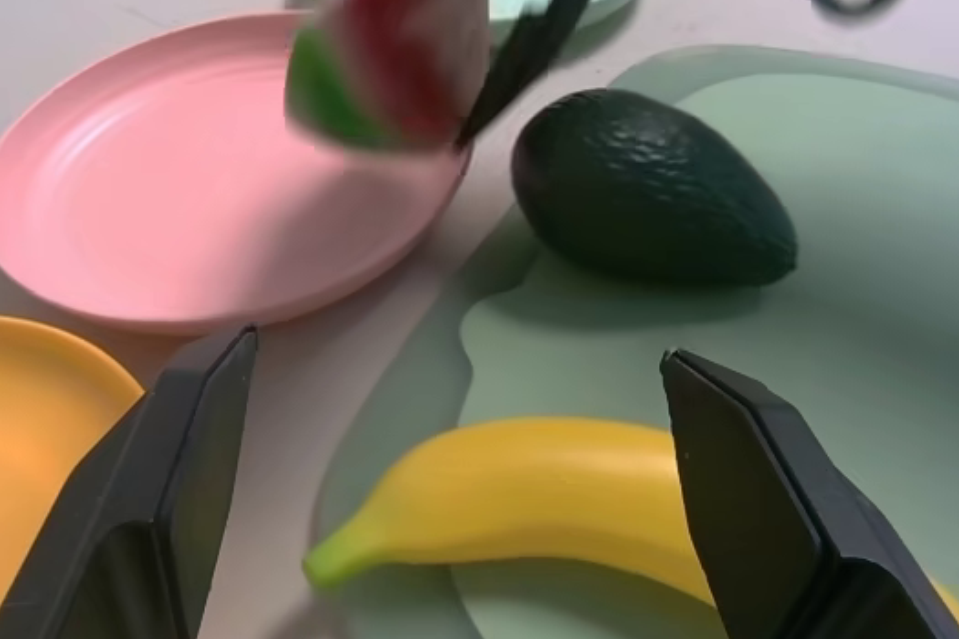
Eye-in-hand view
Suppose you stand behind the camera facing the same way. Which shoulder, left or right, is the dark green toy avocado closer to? right
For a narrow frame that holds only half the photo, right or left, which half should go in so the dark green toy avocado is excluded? left
